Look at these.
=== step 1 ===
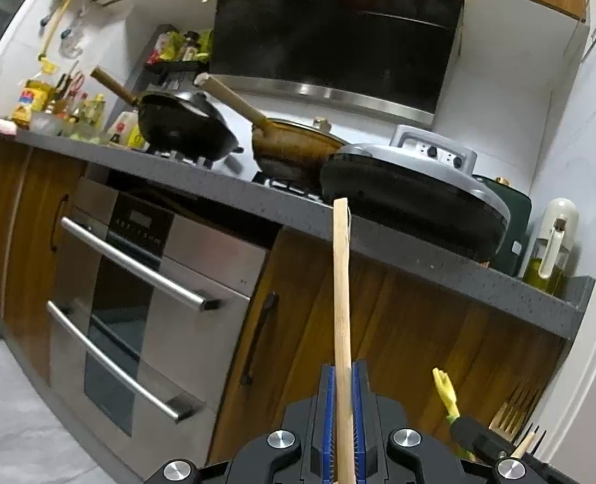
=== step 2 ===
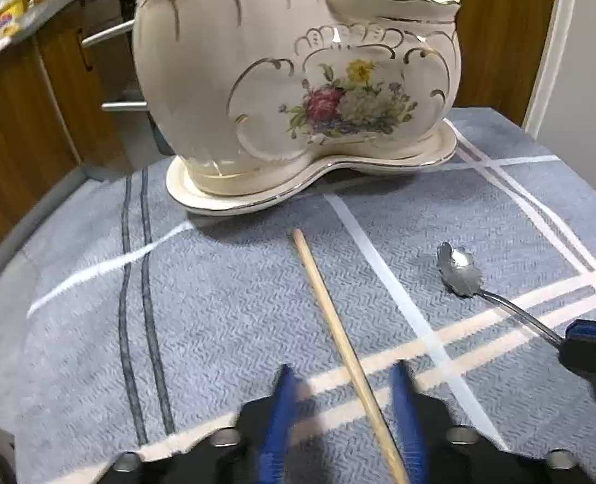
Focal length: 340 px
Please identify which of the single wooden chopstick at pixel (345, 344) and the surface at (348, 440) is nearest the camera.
The surface at (348, 440).

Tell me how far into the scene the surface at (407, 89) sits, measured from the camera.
Roughly 14.8cm.

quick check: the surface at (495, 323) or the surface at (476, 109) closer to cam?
The surface at (495, 323).

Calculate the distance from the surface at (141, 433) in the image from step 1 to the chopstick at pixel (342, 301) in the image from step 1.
Roughly 67.0cm.

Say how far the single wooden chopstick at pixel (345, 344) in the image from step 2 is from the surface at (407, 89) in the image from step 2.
Roughly 12.4cm.

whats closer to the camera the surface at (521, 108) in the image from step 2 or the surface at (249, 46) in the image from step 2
The surface at (249, 46) in the image from step 2.

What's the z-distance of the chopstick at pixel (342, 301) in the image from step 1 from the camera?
Roughly 14.6cm.

